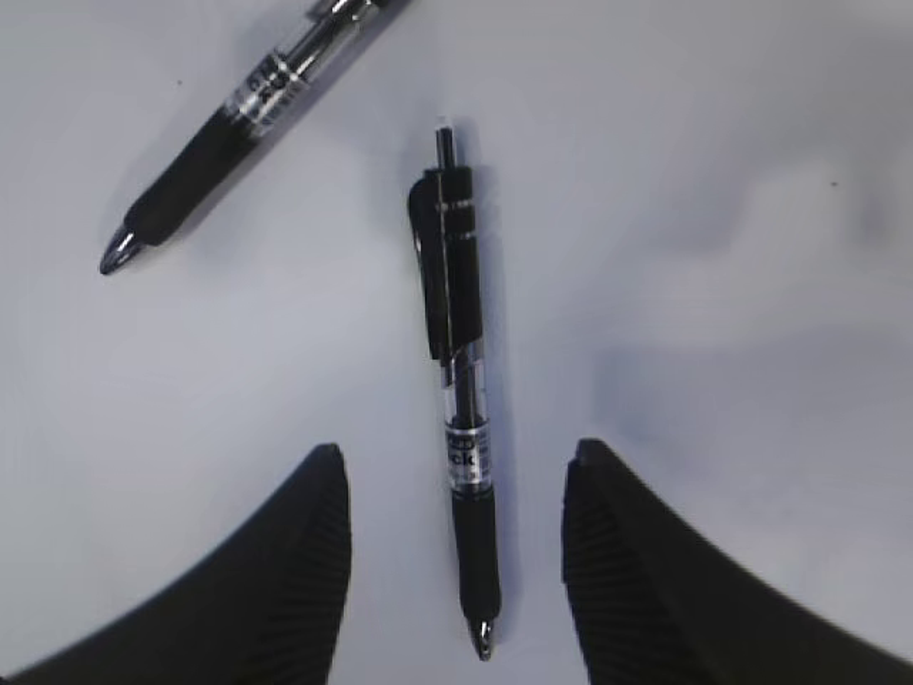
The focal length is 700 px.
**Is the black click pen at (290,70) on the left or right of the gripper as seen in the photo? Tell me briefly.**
Easy: left.

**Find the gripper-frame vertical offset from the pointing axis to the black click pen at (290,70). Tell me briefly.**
Go 5.8 cm up.

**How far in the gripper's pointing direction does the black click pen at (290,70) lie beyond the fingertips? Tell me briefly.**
6.7 cm ahead.

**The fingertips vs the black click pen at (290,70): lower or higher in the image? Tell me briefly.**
The fingertips are lower in the image.

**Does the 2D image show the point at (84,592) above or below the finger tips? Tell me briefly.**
The point at (84,592) appears below the finger tips in the 2D image.

